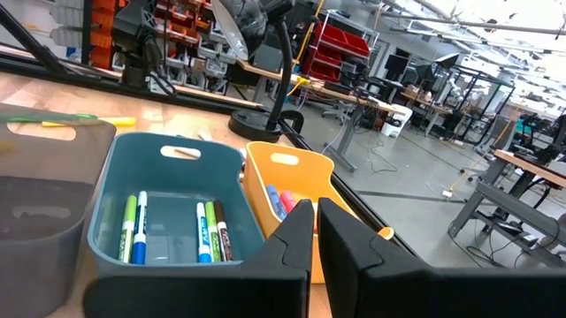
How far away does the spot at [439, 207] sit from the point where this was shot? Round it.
I'd say 307 cm.
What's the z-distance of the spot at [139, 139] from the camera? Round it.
It's roughly 32 cm from the lens.
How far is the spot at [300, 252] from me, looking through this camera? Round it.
The spot at [300, 252] sits about 6 cm away.
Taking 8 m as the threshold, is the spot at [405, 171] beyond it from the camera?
No
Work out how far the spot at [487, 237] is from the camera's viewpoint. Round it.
It's about 277 cm away.
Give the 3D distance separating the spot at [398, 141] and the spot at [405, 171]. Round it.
144 cm
